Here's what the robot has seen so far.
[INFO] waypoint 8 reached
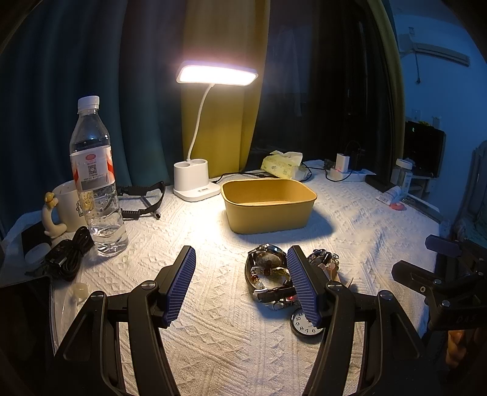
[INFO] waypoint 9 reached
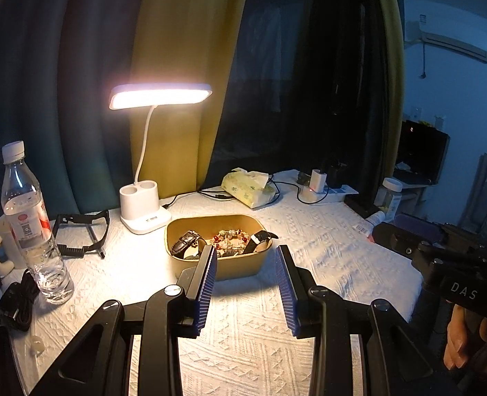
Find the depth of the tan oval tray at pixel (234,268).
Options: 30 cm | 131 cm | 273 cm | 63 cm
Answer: 30 cm
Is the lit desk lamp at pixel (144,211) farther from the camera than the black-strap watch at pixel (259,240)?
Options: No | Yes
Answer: Yes
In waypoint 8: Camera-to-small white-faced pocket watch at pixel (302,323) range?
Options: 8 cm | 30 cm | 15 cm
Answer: 15 cm
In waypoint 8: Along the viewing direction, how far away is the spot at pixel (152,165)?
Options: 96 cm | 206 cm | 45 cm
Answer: 45 cm
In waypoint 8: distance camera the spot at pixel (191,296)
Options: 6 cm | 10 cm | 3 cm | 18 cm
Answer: 18 cm
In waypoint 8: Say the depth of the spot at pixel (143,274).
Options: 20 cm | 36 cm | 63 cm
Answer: 20 cm
